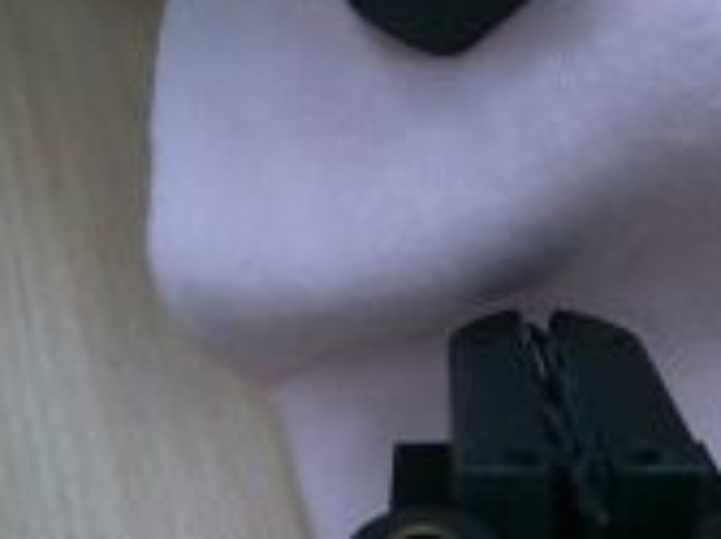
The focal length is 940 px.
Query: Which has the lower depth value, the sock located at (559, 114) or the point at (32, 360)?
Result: Looks like the sock located at (559, 114).
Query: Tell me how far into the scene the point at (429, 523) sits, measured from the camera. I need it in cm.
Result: The depth is 6.5 cm.
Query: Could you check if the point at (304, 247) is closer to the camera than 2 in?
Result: no
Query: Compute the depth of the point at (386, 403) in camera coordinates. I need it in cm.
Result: 10.1 cm or so.
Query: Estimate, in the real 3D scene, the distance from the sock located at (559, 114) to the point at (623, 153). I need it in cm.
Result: Best guess: 0.7 cm.
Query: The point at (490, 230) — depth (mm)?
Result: Roughly 94 mm.
